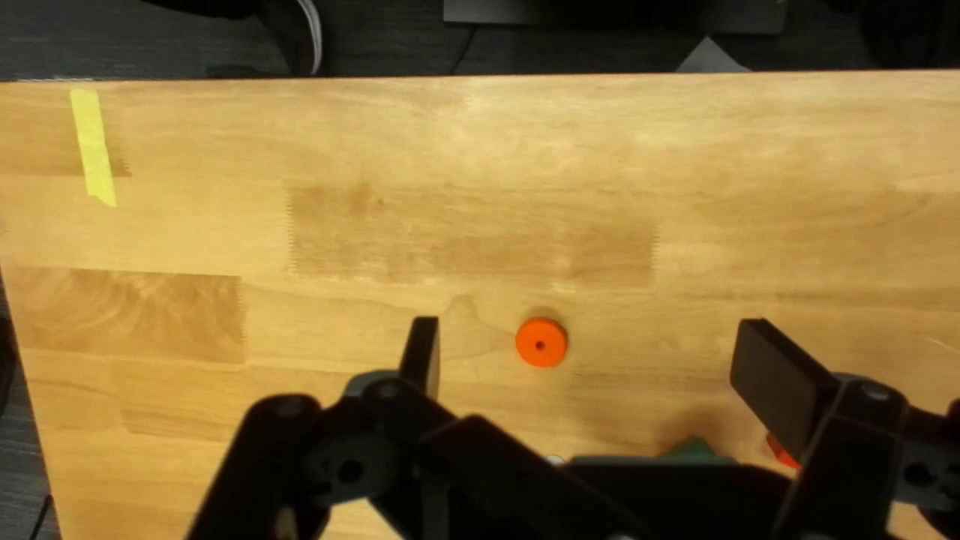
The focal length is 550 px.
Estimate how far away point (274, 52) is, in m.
1.214
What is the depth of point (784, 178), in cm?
35.5
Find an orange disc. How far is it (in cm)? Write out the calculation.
Position in the image: (543, 335)
Endpoints: (515, 342), (567, 342)
Size in pixels = 567 - 515 = 52 px
Physical size ≈ 3.7 cm
Depth = focal length × physical size / size in pixels = 550 × 3.7 / 52 = 39.1 cm
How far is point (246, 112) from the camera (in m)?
0.414
